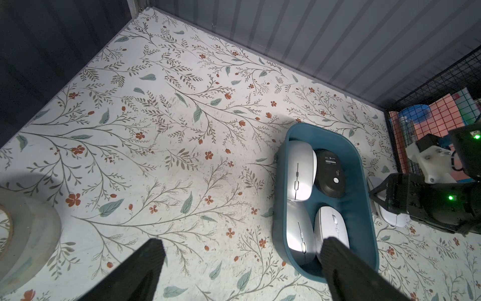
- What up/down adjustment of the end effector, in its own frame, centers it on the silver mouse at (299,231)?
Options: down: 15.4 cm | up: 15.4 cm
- down: 15.4 cm
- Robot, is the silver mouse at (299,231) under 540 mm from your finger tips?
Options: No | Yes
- Yes
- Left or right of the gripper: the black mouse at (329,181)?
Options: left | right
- right
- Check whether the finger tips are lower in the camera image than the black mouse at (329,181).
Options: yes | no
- yes
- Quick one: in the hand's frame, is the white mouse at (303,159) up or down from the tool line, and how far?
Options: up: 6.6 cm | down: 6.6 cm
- down: 6.6 cm
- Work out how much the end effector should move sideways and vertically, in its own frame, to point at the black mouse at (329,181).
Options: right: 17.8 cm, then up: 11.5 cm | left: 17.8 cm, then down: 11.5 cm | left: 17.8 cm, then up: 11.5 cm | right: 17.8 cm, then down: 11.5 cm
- right: 17.8 cm, then down: 11.5 cm
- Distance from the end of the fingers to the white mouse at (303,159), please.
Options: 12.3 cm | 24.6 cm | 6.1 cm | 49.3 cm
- 24.6 cm
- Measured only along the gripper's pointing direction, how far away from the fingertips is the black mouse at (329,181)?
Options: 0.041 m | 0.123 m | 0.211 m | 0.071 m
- 0.211 m
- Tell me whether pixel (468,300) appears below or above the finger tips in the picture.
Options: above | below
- below
